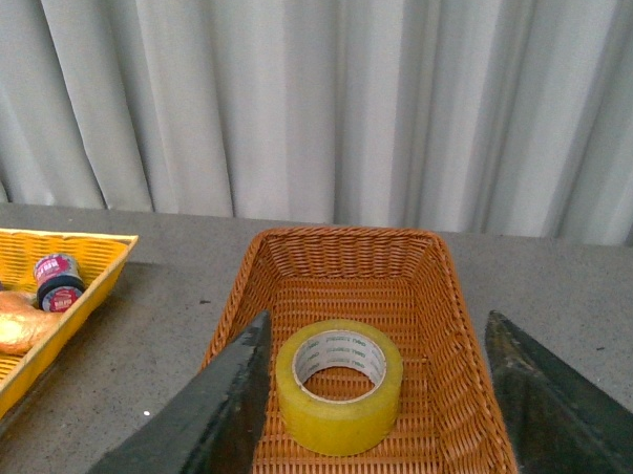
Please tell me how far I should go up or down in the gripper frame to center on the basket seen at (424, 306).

25.7 cm down

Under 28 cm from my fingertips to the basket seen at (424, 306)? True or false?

false

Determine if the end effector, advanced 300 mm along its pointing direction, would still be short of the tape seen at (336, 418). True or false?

false

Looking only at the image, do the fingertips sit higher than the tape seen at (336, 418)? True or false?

true

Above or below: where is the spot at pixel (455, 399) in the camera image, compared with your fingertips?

below

